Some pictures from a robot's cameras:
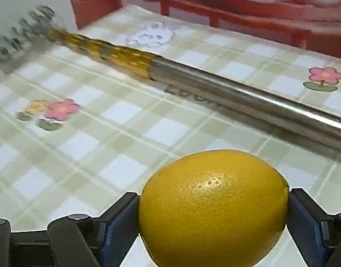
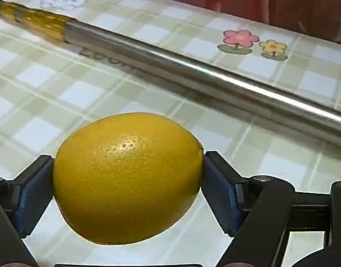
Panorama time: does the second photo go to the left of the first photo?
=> No.
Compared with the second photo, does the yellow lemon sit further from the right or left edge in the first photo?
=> Left.
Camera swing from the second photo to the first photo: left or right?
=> Left.
